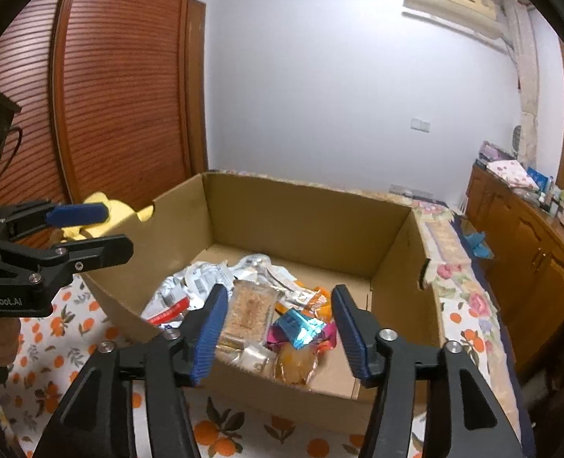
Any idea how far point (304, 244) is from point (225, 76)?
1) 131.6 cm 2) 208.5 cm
2)
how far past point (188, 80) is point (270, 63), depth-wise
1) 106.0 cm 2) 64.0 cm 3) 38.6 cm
2)
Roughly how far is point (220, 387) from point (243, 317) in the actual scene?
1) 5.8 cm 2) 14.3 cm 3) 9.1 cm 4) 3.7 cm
3)
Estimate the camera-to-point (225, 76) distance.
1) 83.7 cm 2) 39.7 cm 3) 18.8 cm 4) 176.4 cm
4)
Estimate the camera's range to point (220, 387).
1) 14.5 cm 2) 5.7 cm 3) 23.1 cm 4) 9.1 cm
1)
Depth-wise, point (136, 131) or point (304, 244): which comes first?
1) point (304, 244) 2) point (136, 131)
1)
